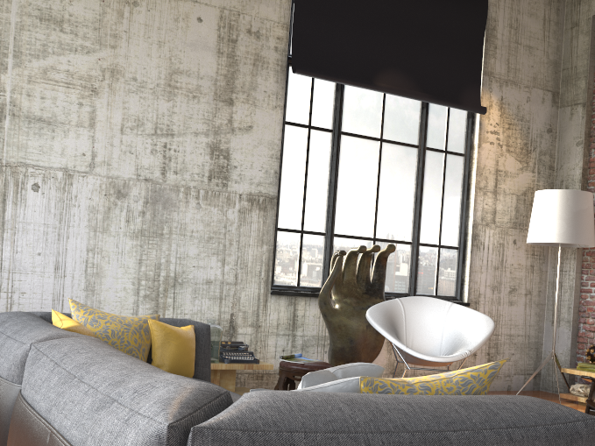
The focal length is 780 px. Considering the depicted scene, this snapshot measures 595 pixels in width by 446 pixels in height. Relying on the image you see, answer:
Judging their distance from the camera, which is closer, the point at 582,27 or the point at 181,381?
the point at 181,381

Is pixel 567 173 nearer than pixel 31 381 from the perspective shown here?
No

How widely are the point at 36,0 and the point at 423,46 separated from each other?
4.04 m

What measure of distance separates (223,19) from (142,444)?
605 centimetres

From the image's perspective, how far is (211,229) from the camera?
7.03m

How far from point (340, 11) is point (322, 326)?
311 centimetres

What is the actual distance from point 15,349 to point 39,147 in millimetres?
3649

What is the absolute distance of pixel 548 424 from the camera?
6.64ft

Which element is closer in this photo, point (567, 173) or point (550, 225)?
point (550, 225)

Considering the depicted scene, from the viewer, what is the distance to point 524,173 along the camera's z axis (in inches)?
361

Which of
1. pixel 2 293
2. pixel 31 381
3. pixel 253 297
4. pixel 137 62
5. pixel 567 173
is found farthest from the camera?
pixel 567 173

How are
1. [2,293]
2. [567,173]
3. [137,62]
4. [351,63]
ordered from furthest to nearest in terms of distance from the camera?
[567,173]
[351,63]
[137,62]
[2,293]

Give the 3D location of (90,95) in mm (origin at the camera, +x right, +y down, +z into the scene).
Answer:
(-1731, -1071, 6460)

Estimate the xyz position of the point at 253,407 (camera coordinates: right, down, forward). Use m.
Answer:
(-0.10, 0.40, 1.68)

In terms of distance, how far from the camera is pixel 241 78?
723 centimetres

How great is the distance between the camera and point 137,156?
21.9 feet

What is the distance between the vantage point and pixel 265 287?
732 cm

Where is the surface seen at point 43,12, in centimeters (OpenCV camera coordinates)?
(-206, -171, 627)

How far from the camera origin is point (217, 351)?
6.42 metres

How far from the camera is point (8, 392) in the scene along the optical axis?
275cm

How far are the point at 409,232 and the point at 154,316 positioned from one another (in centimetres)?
475

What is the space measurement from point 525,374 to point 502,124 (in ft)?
9.47

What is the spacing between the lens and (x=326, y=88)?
7860 mm
